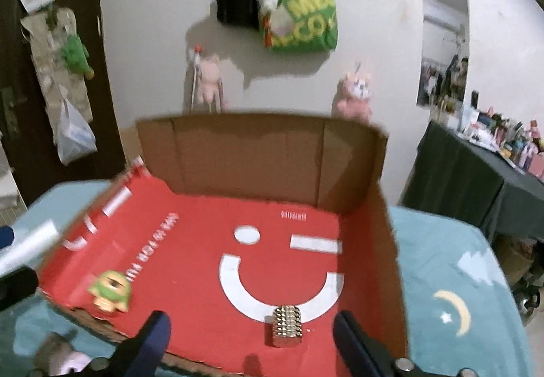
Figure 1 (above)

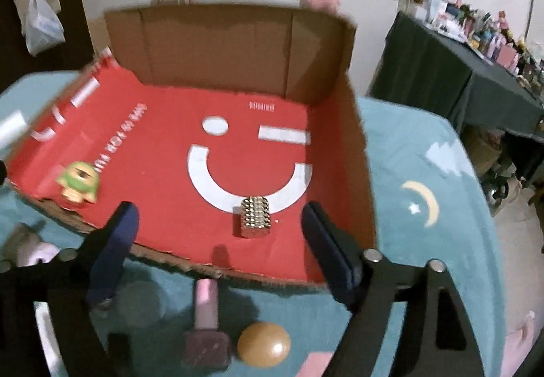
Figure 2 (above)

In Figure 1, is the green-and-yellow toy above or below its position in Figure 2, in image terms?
below

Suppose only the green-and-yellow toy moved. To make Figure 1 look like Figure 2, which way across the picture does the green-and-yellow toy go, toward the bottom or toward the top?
toward the top

